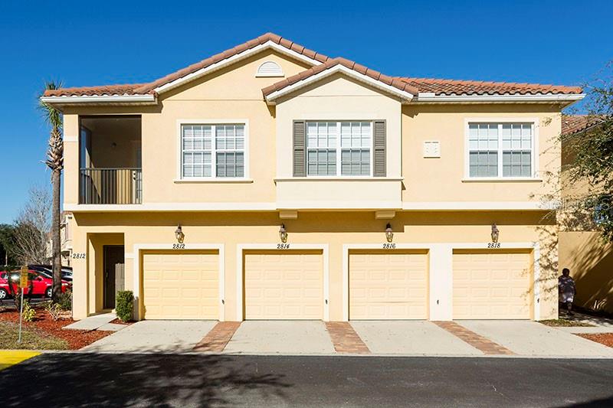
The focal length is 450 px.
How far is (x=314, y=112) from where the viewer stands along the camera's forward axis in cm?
1274

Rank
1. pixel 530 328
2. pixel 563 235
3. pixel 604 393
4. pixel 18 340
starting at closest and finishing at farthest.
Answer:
1. pixel 604 393
2. pixel 18 340
3. pixel 530 328
4. pixel 563 235

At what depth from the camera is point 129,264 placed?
13250 millimetres

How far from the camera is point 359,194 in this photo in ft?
41.2

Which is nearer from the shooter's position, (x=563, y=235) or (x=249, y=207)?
(x=249, y=207)

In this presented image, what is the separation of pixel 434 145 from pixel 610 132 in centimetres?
430

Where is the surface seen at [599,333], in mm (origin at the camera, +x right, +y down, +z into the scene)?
(7627, 3370, 11766)

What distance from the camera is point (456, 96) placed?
42.2 ft

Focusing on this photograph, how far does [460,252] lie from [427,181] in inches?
94.1

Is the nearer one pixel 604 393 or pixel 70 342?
pixel 604 393

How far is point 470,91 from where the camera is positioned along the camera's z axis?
12984 millimetres

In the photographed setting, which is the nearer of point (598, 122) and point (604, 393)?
point (604, 393)

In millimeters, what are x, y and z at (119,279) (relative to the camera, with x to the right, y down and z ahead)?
(-6167, 2482, 14945)

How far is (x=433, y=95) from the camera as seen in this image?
12914 mm

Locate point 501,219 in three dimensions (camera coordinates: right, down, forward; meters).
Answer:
(5.74, 0.45, 13.30)

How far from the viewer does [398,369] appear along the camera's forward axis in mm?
8664

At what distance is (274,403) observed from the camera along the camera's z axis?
6.86 m

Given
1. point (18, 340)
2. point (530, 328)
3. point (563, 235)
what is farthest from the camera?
point (563, 235)

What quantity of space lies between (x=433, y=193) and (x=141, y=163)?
9.02 metres

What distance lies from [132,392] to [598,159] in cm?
1189

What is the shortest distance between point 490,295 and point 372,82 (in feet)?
23.5

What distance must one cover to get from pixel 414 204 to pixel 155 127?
779 centimetres

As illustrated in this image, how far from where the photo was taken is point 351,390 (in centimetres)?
749
